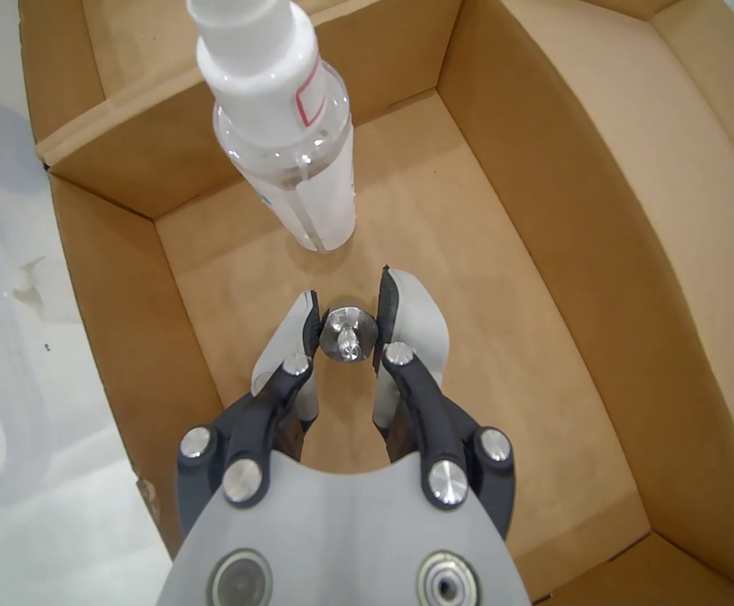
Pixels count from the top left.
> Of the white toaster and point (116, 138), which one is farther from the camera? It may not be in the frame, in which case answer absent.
absent
> Work out how far point (543, 539) is from the camera's viewpoint. Give it in centimeters. Just the number.
14.3
> Depth to the bottle, please. Give it in centimeters. Just the number. It may not be in the frame, in which case answer absent.
7.0
> Which of point (267, 99) and the box floor at pixel (516, 354) is at the front, depth-wise? It may not be in the frame, in which case answer absent.
point (267, 99)
> What's the camera depth reading for point (161, 512)? Give it in centimeters. Just the number.
9.3
